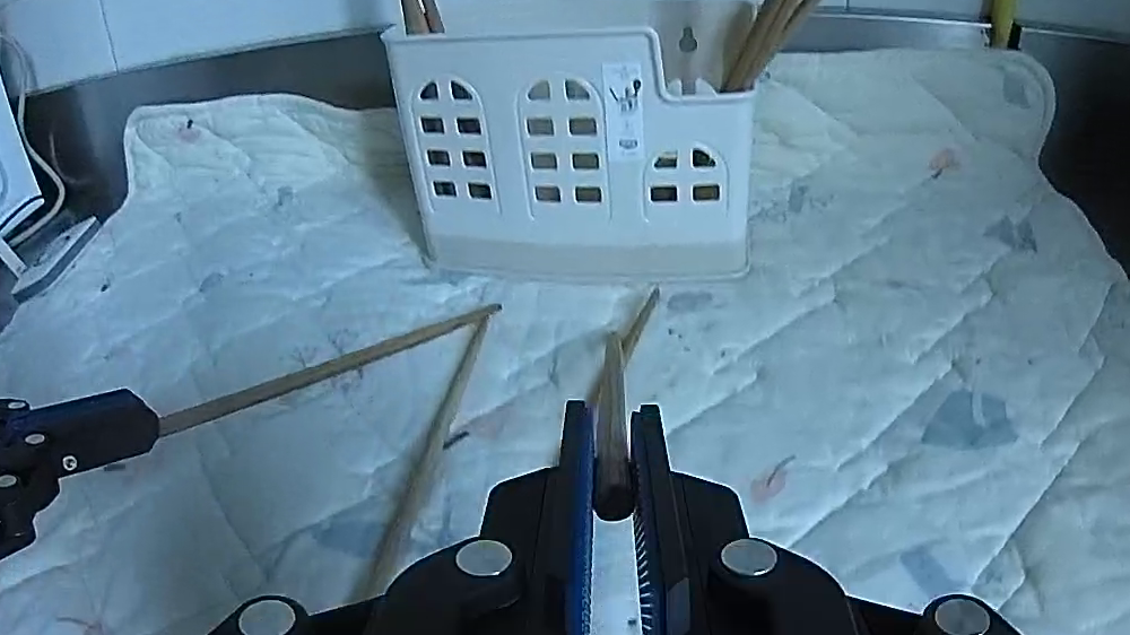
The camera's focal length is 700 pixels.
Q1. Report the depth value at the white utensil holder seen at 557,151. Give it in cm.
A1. Approx. 35.5 cm.

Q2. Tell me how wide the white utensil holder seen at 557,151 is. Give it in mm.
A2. Approx. 187 mm.

